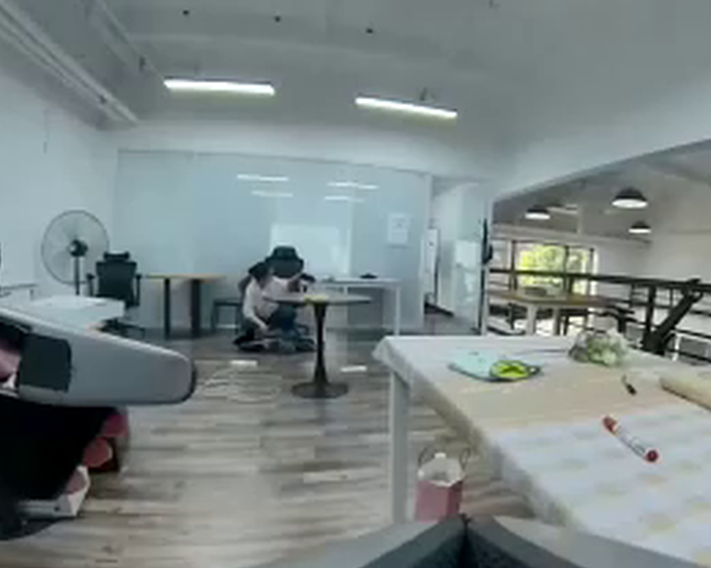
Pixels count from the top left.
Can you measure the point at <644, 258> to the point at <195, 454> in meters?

6.0 m

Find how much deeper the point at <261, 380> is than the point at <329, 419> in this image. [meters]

0.8 m

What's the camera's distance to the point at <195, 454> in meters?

2.2 m

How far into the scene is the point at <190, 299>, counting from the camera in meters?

5.6 m

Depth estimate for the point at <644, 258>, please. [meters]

5.1 m

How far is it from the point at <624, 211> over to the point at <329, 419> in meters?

5.3 m

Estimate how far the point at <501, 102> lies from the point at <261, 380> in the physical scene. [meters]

5.1 m

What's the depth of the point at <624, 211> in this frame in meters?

5.3 m

